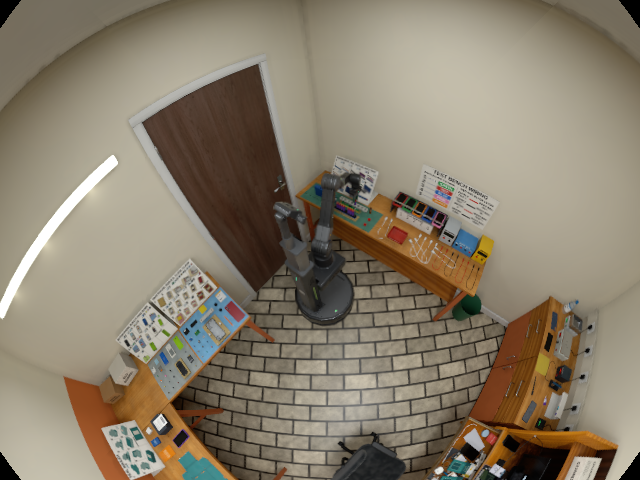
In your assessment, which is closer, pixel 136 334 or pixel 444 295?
pixel 136 334

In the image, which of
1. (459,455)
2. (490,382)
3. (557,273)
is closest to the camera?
(459,455)

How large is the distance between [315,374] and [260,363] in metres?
0.540

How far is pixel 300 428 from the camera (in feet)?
5.128

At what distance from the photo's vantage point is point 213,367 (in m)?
1.934

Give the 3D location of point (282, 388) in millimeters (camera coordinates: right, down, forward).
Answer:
(-344, 1363, 1801)

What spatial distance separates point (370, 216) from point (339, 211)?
253 mm

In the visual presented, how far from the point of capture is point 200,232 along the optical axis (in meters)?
1.439

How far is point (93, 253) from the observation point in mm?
835

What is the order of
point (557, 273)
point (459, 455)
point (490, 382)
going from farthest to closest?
point (490, 382) > point (557, 273) > point (459, 455)

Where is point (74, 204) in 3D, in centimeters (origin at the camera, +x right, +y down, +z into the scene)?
(-115.9, -16.8, 63.6)

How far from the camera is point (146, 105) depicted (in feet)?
2.506

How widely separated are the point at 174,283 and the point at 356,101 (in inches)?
70.89

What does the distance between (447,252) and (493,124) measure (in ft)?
3.187

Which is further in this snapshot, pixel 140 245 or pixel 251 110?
pixel 251 110

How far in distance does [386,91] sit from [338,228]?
146.6 centimetres

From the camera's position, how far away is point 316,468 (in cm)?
131.1

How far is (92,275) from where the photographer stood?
2.824ft

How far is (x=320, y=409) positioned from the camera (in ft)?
5.456

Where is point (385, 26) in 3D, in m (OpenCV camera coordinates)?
(0.373, -1.215, 0.878)

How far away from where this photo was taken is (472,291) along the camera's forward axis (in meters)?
1.345

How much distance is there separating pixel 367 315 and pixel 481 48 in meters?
2.282

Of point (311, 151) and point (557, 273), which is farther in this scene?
point (311, 151)
